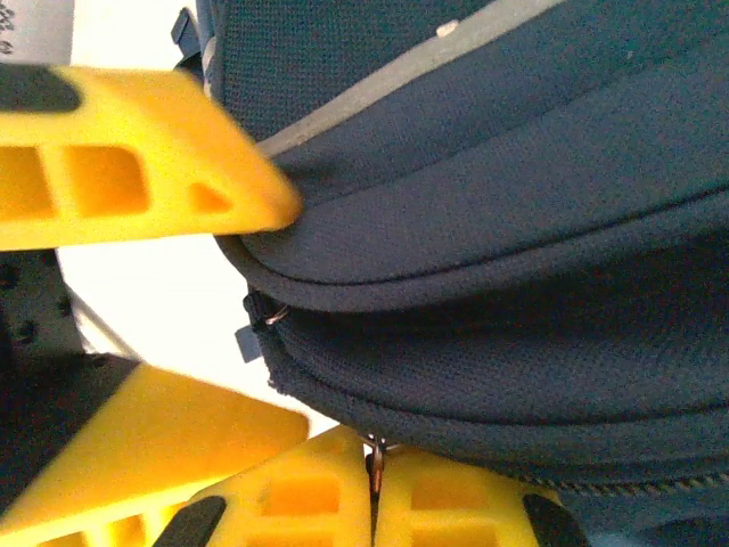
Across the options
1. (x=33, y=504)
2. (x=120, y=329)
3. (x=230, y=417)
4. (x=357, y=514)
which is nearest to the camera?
(x=357, y=514)

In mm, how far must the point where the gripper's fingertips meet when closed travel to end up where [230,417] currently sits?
39

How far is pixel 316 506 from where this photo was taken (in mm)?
70

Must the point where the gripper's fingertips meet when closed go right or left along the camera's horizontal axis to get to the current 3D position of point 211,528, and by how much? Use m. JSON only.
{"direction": "left", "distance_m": 0.020}

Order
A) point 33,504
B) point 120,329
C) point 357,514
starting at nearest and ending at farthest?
point 357,514 < point 33,504 < point 120,329

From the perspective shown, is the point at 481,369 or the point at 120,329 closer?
the point at 481,369

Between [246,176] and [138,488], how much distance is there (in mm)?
69

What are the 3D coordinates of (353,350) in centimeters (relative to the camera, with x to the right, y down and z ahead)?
(-0.2, 1.3, 7.8)

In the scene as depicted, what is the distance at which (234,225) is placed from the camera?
75mm

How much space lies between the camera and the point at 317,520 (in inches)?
2.30

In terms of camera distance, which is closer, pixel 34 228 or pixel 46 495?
pixel 34 228

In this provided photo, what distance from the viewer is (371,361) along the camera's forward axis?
0.245 feet

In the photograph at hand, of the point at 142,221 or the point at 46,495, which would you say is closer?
the point at 142,221

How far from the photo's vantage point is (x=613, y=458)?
0.056 metres

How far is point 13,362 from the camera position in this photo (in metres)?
0.112

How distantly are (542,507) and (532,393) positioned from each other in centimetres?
1.5

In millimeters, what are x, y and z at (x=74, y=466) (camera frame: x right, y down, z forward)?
(-64, 42, 98)

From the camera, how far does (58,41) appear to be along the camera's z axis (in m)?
0.524

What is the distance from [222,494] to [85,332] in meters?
0.544

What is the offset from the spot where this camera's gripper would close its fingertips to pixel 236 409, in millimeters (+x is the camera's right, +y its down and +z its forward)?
(-34, -1, 22)

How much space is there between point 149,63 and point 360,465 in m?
0.434

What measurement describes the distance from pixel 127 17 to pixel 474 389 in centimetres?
49.3

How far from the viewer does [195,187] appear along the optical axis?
0.232 ft

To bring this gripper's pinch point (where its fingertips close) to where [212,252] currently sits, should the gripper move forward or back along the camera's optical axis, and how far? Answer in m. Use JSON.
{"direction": "forward", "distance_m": 0.258}

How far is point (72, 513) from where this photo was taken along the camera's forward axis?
0.286 ft

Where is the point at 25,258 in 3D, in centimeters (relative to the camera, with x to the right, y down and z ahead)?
(-8.6, -0.5, 11.2)

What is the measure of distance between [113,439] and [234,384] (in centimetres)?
24.7
